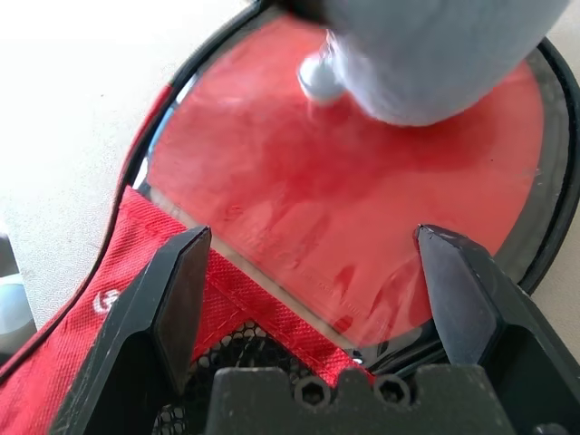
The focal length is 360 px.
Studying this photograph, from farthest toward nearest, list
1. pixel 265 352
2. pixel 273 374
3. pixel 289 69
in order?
pixel 289 69, pixel 265 352, pixel 273 374

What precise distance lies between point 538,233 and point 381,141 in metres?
0.064

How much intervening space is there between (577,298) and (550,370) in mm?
70

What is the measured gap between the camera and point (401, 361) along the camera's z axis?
0.116 m

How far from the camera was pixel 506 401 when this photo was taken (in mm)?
75

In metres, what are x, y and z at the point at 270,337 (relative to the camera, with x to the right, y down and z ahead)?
(-0.005, 0.040, 0.119)

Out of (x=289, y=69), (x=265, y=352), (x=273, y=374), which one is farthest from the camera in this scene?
(x=289, y=69)

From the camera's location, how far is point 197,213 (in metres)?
0.148

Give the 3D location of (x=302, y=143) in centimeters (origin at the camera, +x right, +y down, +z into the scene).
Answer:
(0.7, -3.1, 15.0)

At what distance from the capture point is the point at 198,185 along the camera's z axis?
0.499 ft

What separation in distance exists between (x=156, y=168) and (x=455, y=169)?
125mm

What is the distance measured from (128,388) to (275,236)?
79 mm

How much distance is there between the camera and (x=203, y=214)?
147 mm

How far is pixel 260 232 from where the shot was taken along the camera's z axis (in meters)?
0.141

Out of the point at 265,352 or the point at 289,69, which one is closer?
the point at 265,352

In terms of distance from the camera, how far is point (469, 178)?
0.133 m

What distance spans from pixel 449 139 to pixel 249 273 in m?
0.094

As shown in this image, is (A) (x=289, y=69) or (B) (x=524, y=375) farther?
(A) (x=289, y=69)

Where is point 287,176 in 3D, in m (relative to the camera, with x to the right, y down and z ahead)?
(0.001, -0.017, 0.146)

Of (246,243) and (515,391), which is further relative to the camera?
(246,243)

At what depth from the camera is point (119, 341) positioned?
0.070 metres

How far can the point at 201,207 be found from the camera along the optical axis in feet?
0.486
